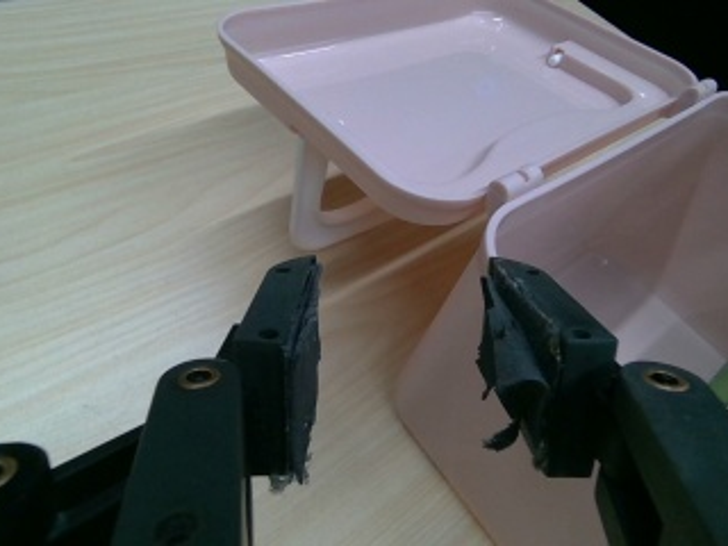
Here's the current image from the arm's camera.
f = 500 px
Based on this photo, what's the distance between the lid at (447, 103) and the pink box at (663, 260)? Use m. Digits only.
0.179

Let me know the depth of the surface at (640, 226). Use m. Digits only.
0.314

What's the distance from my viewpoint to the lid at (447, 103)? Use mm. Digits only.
257

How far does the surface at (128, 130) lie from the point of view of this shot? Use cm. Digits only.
31.5

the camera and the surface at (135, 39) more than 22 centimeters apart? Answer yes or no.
yes

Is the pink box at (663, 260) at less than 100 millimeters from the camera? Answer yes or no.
no

